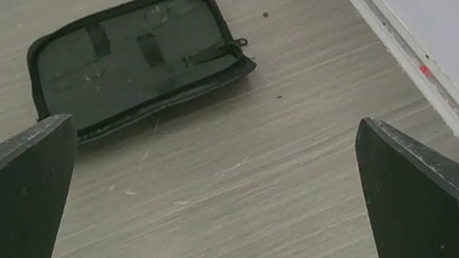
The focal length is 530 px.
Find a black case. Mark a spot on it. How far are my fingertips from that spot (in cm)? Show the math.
Where the fingertips would meet: at (207, 127), depth ≈ 14.9 cm
Black case: at (145, 54), depth ≈ 56.2 cm
Ahead = object depth - fingertip depth = 56.2 - 14.9 = 41.3 cm
Right of the fingertips ≈ -7.5 cm
Down from the fingertips ≈ -3.1 cm
Total distance = √(ahead² + right² + down²) = √(41.3² + (-7.5)² + (-3.1)²) = 42.1 cm
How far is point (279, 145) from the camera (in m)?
0.474
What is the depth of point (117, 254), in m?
0.430
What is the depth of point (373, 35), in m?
0.540
